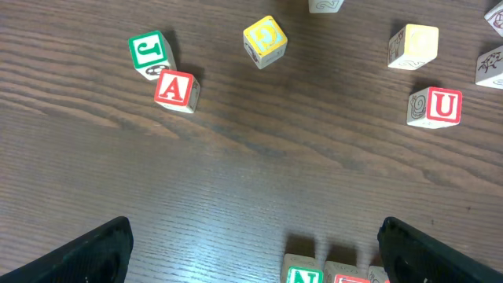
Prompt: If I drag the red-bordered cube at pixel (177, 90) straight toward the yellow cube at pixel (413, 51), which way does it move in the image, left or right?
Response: Right

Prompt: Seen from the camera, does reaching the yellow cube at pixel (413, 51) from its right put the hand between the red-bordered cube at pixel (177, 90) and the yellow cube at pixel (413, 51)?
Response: No

